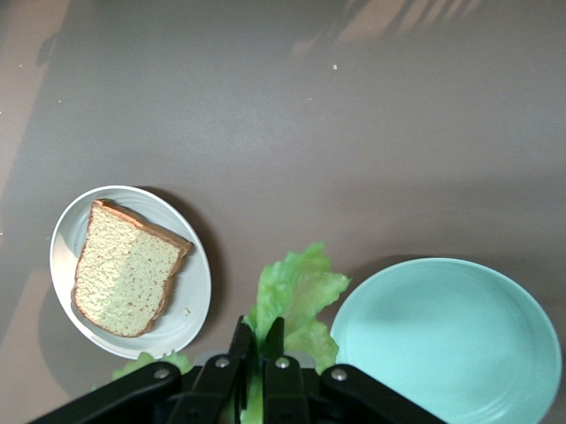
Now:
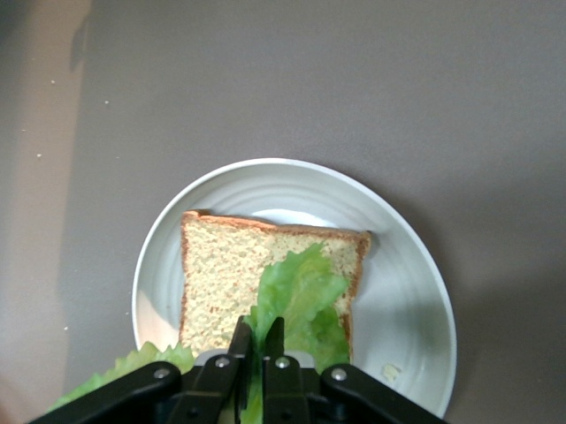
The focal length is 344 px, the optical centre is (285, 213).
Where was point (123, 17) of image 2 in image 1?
[83, 48]
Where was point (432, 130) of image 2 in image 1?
[237, 204]
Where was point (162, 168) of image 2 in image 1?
[89, 162]
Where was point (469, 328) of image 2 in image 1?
[226, 304]
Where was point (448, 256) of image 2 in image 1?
[227, 268]
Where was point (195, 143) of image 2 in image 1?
[114, 156]
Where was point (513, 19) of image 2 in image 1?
[288, 167]
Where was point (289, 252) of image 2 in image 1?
[146, 243]
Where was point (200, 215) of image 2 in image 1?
[103, 204]
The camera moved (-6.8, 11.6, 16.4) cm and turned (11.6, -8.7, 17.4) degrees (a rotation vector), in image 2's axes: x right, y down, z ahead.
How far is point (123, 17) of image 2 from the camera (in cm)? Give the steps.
Match in image 1: (83, 48)
Lens distortion: small
Corrected for the turn = (83, 48) rotated by (-11.6, 8.7, -17.4) degrees = (131, 186)
Shift in y = 186 - 17 = 169 px
Pixels from centre = 186 - 213 = -27 px
Depth = (focal length × move down - pixels from centre × move ahead) / shift = (344 × 11.6 - (-27) × 16.4) / 169 = (3990.4 - (-442.8)) / 169 = 4433.2 / 169 = 26.2 cm
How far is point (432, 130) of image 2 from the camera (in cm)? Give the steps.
Match in image 1: (237, 204)
Lens distortion: small
Corrected for the turn = (237, 204) rotated by (-11.6, 8.7, -17.4) degrees = (299, 280)
Shift in y = 280 - 130 = 150 px
Pixels from centre = 280 - 213 = 67 px
Depth = (focal length × move down - pixels from centre × move ahead) / shift = (344 × 11.6 - 67 × 16.4) / 150 = (3990.4 - 1098.8) / 150 = 2891.6 / 150 = 19.3 cm
